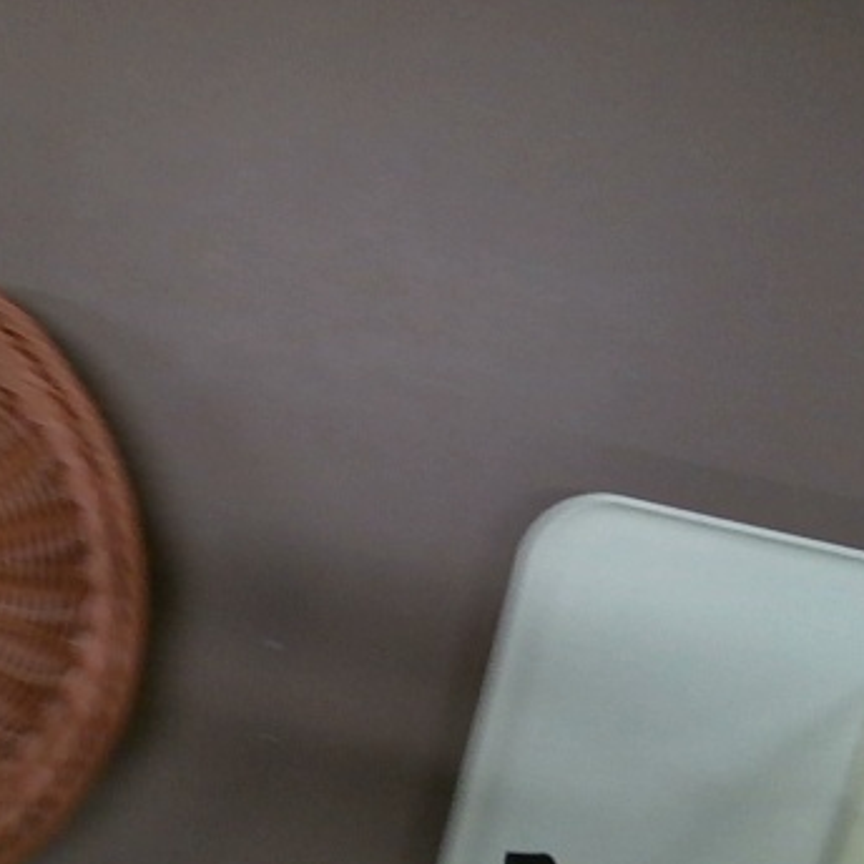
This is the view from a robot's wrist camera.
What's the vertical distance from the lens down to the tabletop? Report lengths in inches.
Roughly 17 in.
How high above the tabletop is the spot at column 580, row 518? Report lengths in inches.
Roughly 0 in.
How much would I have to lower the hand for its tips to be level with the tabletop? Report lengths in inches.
Roughly 11 in.
